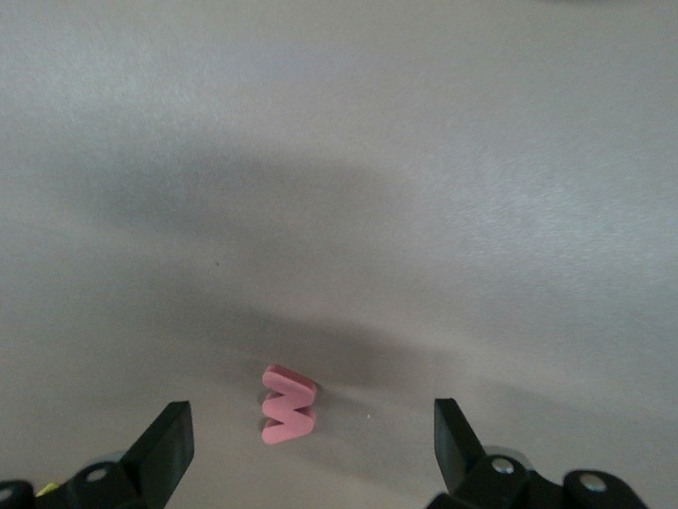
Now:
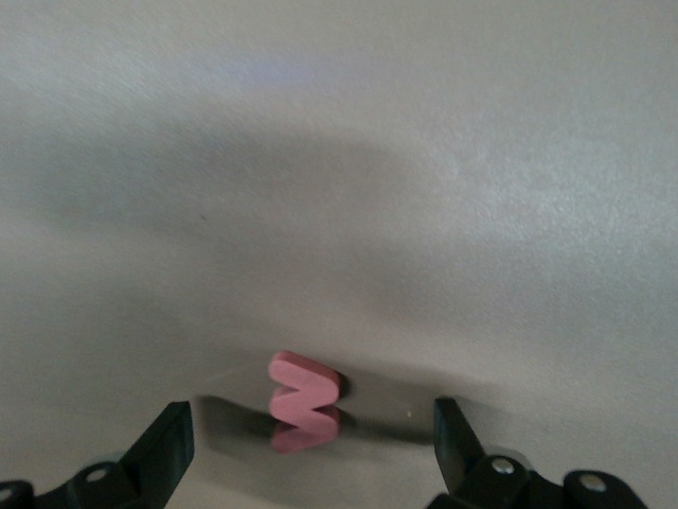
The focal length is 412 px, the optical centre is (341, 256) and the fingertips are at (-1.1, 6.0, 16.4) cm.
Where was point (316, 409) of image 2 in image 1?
[299, 414]
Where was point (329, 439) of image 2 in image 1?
[311, 445]
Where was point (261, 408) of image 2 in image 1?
[252, 410]
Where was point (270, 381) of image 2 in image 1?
[263, 387]
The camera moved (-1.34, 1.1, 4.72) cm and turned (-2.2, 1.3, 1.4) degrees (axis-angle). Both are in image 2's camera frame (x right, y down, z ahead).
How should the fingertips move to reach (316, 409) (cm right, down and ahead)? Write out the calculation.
In image 1: (299, 414)
Lens distortion: small
Corrected for the turn = (299, 414) rotated by (2.2, -1.3, -1.4) degrees = (294, 398)
Parallax in x = 294 - 316 = -22 px
Pixels from centre = 294 - 341 = -47 px
Depth = (focal length · move right - pixels from centre · move ahead) / parallax = (412 · (-1.34) - (-47) · 4.72) / (-22) = (-552.08 - (-221.84)) / (-22) = -330.24 / (-22) = 15.0 cm
Right of the camera = (x - centre x) · depth / focal length = (316 - 341) · 15.0 / 412 = -0.9 cm
Down from the camera = (y - centre y) · depth / focal length = (409 - 256) · 15.0 / 412 = 5.6 cm
From the fingertips = (right, down, depth) - fingertips = (-0.9, 5.6, 15.0) - (-1.1, 6.0, 16.4) = (0.2, -0.4, -1.4) cm
Would closing now pinch that exact spot? yes
